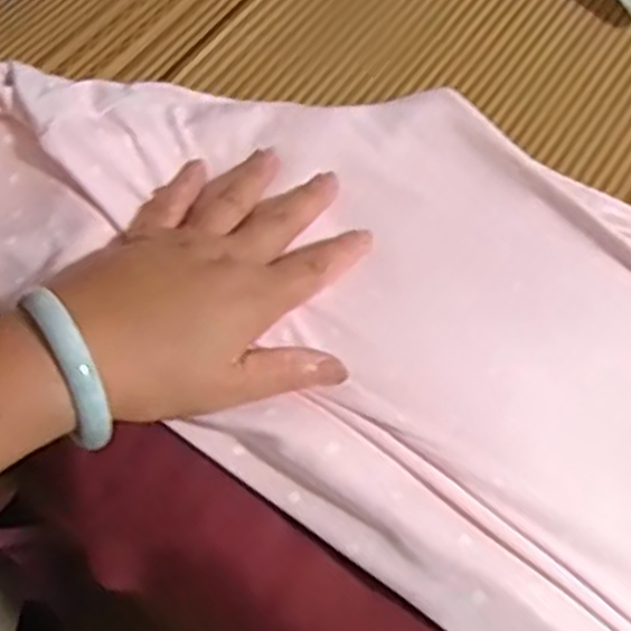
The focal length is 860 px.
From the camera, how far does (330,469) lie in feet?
1.301

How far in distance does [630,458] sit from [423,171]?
0.170m

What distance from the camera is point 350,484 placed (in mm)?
395

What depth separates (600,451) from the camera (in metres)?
0.409

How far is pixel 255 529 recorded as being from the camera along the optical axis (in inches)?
16.05

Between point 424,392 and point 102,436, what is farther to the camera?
point 424,392

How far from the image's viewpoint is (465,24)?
552 millimetres

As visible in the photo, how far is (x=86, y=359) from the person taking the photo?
35.2cm

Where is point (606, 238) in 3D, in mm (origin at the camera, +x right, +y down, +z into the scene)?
(146, -41, 460)

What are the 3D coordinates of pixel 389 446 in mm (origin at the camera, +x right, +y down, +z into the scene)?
(31, 57, 403)

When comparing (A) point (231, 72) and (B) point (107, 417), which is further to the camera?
(A) point (231, 72)

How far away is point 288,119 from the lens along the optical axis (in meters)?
0.470

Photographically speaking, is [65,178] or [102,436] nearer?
[102,436]

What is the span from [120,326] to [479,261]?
18.9cm

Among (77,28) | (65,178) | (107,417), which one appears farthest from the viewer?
(77,28)

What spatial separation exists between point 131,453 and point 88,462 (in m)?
0.025

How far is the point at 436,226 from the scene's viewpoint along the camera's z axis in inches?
18.09

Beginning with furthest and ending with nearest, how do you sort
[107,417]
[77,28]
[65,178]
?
[77,28] > [65,178] > [107,417]

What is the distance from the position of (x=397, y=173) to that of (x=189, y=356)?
6.58 inches

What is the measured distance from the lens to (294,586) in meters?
0.401

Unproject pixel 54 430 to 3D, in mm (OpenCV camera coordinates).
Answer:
(-109, 48, 356)

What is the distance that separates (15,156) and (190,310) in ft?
0.501

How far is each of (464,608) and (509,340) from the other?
0.123m
